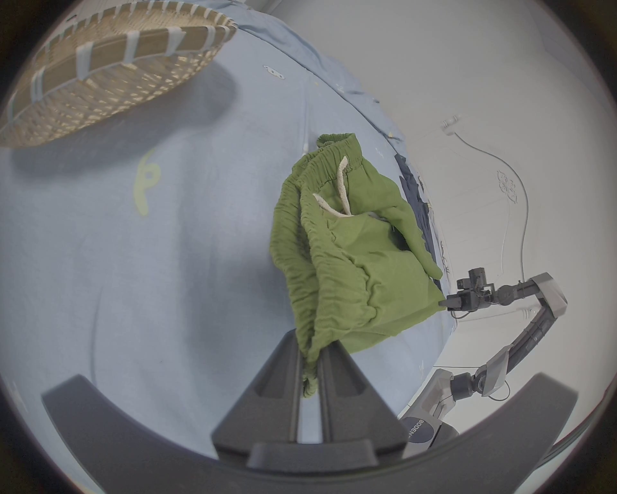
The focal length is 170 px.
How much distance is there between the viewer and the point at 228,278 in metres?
0.107

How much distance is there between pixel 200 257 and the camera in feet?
0.321

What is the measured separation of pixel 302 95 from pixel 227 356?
0.422m

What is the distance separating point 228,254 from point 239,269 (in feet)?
0.044

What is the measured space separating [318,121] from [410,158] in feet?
4.103

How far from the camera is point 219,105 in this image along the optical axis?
13.4cm

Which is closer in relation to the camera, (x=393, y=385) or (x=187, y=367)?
(x=187, y=367)

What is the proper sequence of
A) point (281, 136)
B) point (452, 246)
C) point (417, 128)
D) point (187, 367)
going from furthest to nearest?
point (417, 128) → point (452, 246) → point (281, 136) → point (187, 367)

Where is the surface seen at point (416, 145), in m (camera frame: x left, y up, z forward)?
(-0.878, 0.816, 1.072)

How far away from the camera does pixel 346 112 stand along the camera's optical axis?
1.381 feet

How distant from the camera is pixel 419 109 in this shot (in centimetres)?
107.6

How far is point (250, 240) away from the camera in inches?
4.94

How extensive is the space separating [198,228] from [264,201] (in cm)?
6.2

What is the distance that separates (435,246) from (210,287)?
0.995 meters

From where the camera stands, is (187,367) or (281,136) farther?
(281,136)

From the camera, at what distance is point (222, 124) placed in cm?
13.2

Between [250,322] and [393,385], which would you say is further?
[393,385]

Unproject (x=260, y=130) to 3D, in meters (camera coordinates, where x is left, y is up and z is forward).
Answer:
(0.055, 0.133, 0.163)

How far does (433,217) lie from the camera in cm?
90.9

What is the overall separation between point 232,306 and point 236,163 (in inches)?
4.72

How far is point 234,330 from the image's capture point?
98 millimetres

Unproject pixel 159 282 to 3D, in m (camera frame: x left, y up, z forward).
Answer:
(0.089, -0.021, 0.077)

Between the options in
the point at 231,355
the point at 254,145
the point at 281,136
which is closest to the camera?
the point at 231,355
